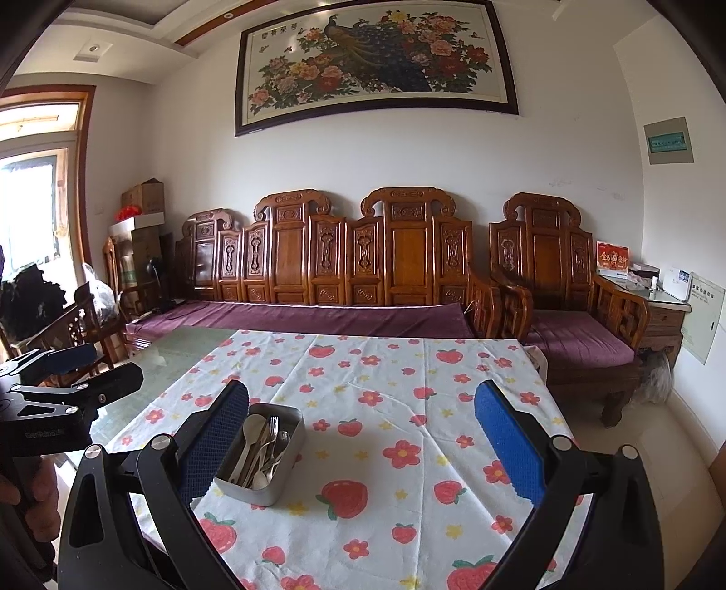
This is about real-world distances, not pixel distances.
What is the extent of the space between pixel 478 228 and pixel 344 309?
0.865 m

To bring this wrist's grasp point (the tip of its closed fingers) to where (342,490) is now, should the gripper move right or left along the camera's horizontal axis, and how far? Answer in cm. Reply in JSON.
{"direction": "left", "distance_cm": 3.2}

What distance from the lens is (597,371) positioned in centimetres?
79.5

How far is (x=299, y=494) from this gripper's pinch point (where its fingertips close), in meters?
0.380

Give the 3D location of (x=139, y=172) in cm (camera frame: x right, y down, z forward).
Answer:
(-206.3, -124.3, 175.7)

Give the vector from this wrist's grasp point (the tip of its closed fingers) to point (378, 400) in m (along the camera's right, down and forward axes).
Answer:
(0.038, 0.178, 0.482)

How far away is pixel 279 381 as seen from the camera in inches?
27.33

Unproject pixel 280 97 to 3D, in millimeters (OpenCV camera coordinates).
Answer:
(-521, -1340, 1369)

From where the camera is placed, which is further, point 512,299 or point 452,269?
point 452,269

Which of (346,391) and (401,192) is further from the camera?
(401,192)

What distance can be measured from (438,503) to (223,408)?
1.340 feet

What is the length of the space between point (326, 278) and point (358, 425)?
3.741ft

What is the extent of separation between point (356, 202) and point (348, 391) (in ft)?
3.921

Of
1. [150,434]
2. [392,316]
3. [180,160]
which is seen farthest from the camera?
[180,160]

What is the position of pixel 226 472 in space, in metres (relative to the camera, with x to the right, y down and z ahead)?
(-0.242, 0.299, 0.395)

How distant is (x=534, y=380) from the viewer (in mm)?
612

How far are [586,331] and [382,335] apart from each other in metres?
0.979

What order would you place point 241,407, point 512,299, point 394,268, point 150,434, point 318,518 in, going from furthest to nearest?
point 394,268
point 512,299
point 150,434
point 318,518
point 241,407

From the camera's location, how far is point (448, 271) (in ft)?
4.724

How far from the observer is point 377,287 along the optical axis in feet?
5.021

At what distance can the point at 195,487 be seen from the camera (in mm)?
63

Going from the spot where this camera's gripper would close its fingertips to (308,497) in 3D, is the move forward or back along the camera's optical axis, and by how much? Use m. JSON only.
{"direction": "forward", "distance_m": 0.240}

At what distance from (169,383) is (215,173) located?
63.26 inches

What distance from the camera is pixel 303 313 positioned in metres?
1.451

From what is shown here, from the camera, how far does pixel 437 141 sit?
133.0 centimetres

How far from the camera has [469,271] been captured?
1.346m

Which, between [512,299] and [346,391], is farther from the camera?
[512,299]
